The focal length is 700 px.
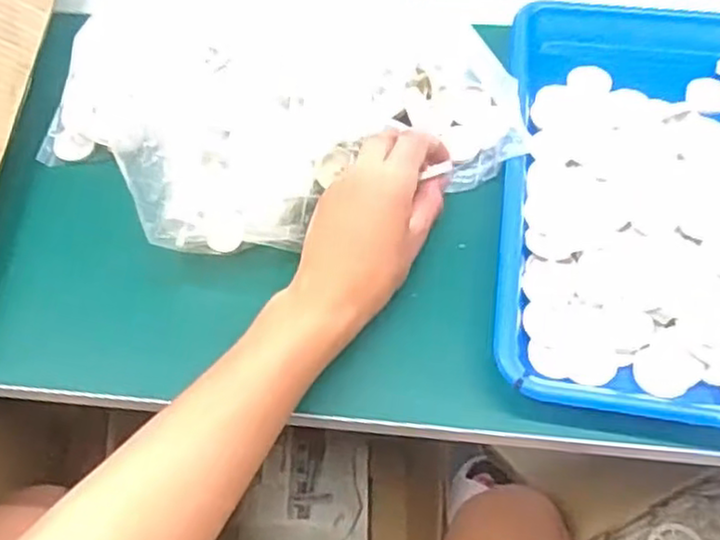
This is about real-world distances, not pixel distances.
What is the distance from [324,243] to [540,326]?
5.59 inches

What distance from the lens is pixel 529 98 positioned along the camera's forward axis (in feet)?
1.74

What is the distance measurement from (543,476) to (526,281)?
388 mm

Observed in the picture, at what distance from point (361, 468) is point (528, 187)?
0.71 meters

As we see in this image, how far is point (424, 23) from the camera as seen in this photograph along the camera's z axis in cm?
54.5

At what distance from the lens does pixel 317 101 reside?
508mm

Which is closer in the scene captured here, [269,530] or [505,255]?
[505,255]

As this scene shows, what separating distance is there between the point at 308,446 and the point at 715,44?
77.8 centimetres

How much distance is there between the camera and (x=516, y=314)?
43.9 cm

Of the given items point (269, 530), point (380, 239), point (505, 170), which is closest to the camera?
point (380, 239)

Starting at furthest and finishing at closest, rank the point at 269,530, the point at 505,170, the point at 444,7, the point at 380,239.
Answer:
the point at 269,530 → the point at 444,7 → the point at 505,170 → the point at 380,239

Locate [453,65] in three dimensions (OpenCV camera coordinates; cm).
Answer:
(7.1, -15.6, 53.3)

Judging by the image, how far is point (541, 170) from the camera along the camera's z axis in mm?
494

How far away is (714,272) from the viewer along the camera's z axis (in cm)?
45.2

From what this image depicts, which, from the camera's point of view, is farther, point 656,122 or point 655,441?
point 656,122

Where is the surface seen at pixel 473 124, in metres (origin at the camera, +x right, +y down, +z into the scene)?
(0.083, -0.107, 0.515)

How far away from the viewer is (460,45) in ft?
1.77

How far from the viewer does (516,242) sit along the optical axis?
1.501 feet

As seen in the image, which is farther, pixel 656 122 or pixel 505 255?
pixel 656 122

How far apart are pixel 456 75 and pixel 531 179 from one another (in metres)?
0.10

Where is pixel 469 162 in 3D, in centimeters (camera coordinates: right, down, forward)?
(7.8, -7.8, 50.4)

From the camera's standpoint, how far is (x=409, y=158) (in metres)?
0.44

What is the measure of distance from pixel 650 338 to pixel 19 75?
477mm
